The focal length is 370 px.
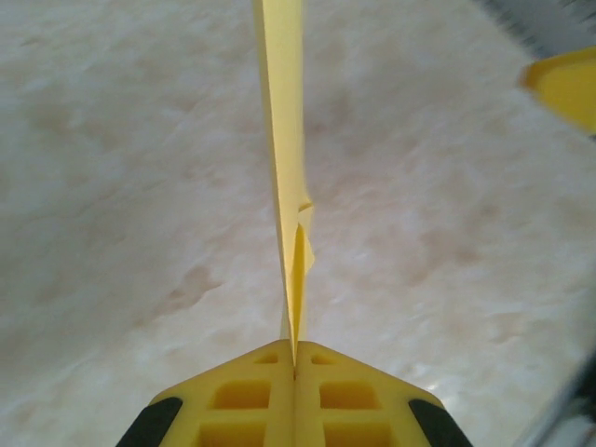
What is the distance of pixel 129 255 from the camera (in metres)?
0.317

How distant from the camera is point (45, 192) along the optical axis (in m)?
0.322

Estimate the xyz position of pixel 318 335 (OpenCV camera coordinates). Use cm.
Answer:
(2.3, 9.7, 32.4)

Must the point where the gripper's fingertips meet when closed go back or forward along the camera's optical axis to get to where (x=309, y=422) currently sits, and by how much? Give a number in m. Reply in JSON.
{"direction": "back", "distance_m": 0.035}

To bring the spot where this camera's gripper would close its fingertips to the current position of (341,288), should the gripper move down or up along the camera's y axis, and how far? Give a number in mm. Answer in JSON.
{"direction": "down", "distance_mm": 24}

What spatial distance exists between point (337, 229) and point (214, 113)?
7.07 inches

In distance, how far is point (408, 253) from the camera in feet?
1.230

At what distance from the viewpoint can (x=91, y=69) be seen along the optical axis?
0.379 m

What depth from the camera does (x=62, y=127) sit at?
1.144 feet

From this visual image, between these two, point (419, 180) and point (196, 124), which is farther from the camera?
point (419, 180)

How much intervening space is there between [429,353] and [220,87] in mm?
349

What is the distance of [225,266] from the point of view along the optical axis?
1.086 feet

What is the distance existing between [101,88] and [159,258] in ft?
0.636

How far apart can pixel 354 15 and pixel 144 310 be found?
18.02 inches

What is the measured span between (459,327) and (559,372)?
0.367 feet

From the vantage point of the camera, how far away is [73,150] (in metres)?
0.342

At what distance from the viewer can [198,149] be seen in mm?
370

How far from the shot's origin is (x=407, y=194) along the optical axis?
15.84 inches

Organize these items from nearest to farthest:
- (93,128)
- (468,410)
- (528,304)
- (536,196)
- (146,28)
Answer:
(468,410)
(93,128)
(528,304)
(146,28)
(536,196)

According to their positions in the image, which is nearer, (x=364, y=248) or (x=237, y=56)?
(x=364, y=248)

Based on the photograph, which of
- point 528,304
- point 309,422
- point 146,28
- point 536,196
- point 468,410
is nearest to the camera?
point 309,422

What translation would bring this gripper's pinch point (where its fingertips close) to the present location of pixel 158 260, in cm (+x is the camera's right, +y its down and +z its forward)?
(-11.8, -0.5, 22.7)

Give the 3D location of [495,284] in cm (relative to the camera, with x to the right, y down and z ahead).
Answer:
(21.5, 6.1, 38.2)

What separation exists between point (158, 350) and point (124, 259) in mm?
84

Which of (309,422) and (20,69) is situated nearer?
(309,422)

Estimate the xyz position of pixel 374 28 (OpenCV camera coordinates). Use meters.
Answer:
(0.113, -0.270, 0.496)

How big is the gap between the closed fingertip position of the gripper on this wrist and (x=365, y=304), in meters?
0.263
